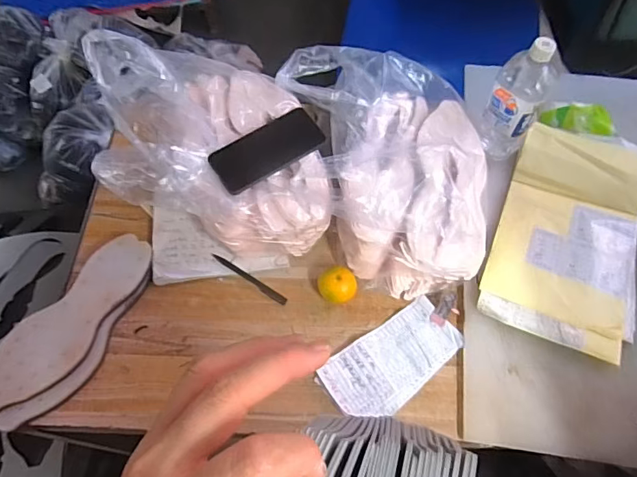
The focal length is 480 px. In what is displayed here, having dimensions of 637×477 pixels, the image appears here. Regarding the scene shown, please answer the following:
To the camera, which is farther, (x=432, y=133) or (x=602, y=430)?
(x=432, y=133)

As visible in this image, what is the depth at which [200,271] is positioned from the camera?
0.730m

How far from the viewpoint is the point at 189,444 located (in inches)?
7.25

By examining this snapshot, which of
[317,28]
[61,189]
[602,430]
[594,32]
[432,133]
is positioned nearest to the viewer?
[602,430]

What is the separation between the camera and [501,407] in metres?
0.636

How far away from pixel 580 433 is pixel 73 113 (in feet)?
4.498

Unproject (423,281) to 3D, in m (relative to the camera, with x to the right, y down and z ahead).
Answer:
(0.159, 0.065, 0.715)

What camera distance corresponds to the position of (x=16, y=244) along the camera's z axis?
1.044 meters

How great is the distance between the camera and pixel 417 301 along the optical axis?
2.340ft

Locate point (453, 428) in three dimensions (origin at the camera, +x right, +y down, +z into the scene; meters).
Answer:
(0.180, 0.252, 0.632)

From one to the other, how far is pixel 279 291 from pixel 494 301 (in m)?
0.316

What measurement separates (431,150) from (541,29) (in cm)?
108.4

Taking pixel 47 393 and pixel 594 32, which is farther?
pixel 594 32

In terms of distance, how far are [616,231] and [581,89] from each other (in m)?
0.323

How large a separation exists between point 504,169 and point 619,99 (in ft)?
0.935

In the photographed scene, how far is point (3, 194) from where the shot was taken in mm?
1772

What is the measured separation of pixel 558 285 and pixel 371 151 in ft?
1.099

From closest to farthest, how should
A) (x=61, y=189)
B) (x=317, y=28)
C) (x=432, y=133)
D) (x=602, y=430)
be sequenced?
1. (x=602, y=430)
2. (x=432, y=133)
3. (x=61, y=189)
4. (x=317, y=28)

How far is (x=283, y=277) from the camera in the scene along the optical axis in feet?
2.420

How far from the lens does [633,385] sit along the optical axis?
639mm

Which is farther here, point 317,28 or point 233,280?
point 317,28

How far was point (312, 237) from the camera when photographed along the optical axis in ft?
2.383

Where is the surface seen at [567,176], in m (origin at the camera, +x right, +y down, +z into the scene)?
(0.404, -0.101, 0.772)
